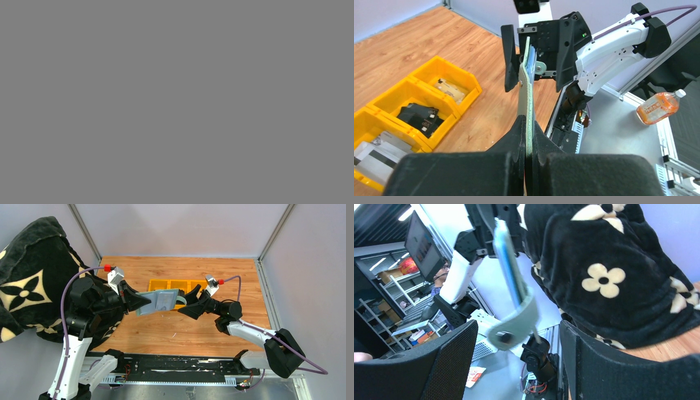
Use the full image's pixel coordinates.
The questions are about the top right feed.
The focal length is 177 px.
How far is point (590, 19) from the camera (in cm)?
73.8
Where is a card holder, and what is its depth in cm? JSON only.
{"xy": [527, 94], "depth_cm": 12.3}
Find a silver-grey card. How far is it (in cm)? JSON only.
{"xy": [372, 157], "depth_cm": 40.7}
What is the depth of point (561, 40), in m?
0.271
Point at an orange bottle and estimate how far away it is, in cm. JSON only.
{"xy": [657, 107], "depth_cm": 75.6}
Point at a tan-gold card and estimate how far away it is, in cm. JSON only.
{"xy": [450, 88], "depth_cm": 59.0}
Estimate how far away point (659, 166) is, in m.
0.707
